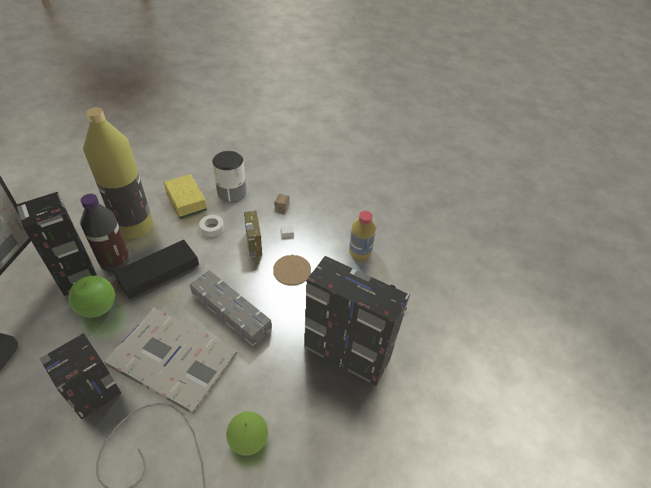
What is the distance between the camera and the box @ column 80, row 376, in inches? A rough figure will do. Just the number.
30
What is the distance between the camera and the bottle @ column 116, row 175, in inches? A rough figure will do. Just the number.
39
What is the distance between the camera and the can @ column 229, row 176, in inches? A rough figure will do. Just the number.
45
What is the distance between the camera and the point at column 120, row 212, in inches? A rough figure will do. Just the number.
42
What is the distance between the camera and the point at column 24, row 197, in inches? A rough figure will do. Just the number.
47
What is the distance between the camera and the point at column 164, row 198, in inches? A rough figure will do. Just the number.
48
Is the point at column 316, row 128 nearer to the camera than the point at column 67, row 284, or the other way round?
point at column 67, row 284
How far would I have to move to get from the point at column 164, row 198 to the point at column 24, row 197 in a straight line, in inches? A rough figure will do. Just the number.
14
